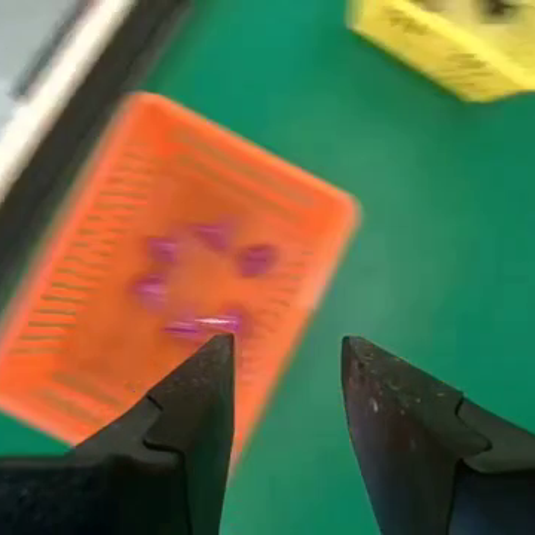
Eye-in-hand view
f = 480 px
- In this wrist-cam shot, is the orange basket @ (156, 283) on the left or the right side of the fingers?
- left
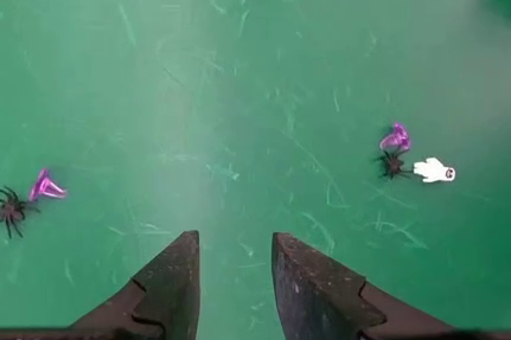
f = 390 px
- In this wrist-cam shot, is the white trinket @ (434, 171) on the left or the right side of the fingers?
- right
